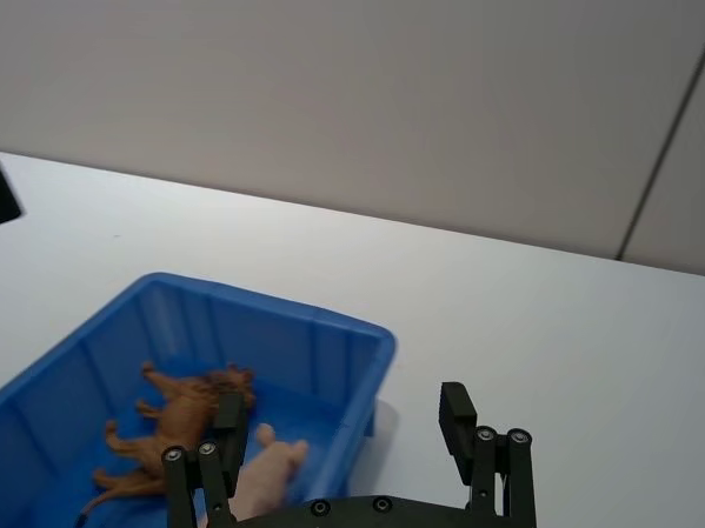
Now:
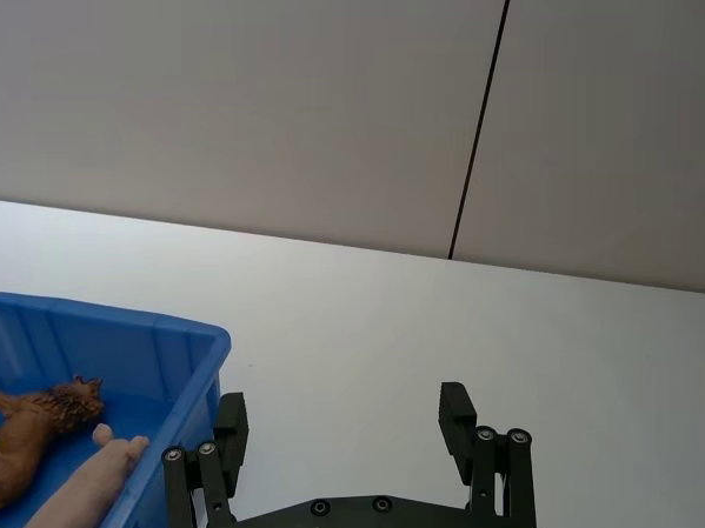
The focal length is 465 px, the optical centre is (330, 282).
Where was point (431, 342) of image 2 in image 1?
[607, 359]
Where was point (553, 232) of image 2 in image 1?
out of view
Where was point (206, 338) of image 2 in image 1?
[369, 338]
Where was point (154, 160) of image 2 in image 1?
[297, 141]
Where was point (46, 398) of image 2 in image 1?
[204, 385]
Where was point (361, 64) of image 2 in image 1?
[541, 31]
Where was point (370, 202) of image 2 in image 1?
[529, 192]
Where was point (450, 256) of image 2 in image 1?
[619, 257]
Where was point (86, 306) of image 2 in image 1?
[244, 293]
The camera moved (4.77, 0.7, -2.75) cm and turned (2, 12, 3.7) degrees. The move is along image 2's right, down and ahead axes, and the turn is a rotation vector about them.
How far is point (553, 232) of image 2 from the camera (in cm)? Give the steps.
In image 1: out of view, so can't triangulate
Depth ~ 49.3 cm
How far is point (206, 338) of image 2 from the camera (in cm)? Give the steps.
In image 1: (369, 338)
Lens distortion: small
Corrected for the turn = (369, 338) rotated by (-2, -12, -3.7) degrees = (275, 355)
Shift in x = 275 - 206 = 69 px
Pixels from centre = 275 - 330 = -55 px
Depth = (focal length * move right - pixels from centre * move ahead) / shift = (465 * 4.77 - (-55) * (-2.75)) / 69 = (2218.05 - 151.25) / 69 = 2066.8 / 69 = 30.0 cm
